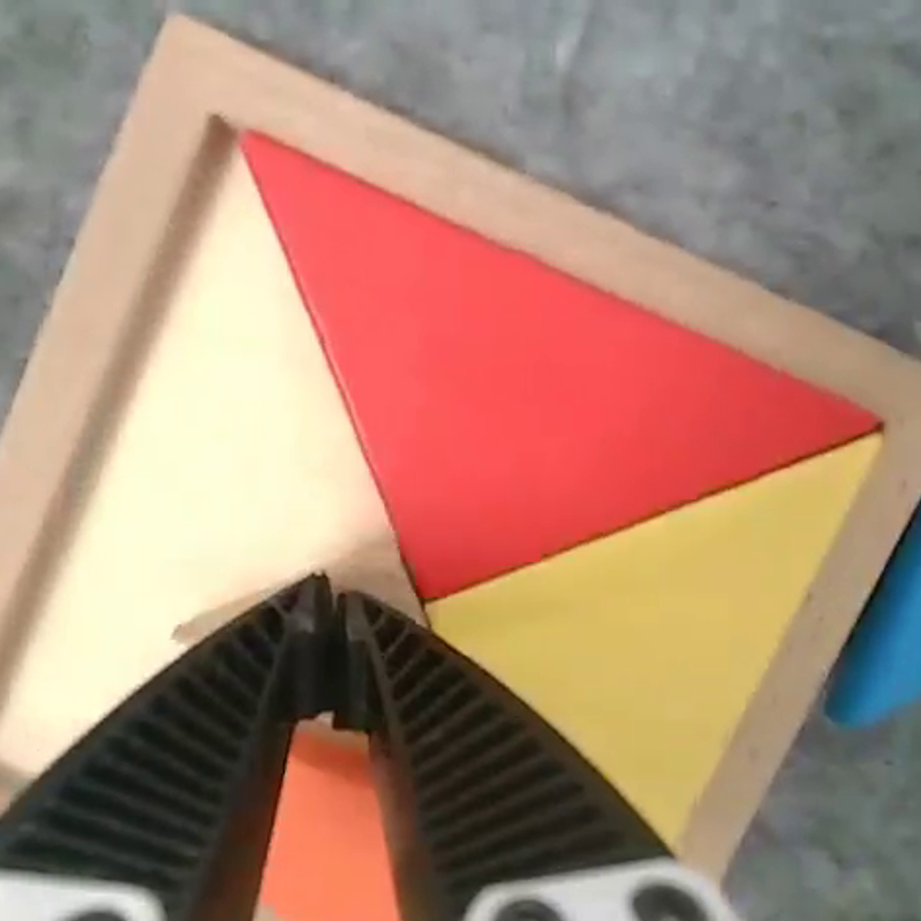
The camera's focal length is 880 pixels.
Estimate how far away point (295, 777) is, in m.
0.128
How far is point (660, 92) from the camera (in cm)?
12.6
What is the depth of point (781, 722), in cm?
12.9
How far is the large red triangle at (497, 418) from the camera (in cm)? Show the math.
True size: about 4.8 cm
Edge pixels: (419, 592), (563, 274)
Size in pixels = sqrt((563 - 419)^2 + (592 - 274)^2) = 349 px
Distance from the camera = focal length * true size / size in pixels = 880 * 4.8 / 349 = 12.1 cm
